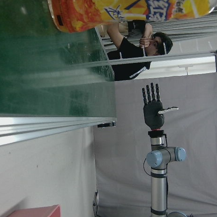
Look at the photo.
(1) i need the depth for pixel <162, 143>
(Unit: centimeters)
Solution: 116.7 centimeters
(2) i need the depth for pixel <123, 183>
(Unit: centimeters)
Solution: 154.4 centimeters
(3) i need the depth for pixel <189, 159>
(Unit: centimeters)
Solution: 150.6 centimeters
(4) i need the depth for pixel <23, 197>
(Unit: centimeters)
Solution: 54.9 centimeters
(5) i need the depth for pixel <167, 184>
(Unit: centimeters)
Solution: 107.8 centimeters
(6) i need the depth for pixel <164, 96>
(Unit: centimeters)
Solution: 154.8 centimeters
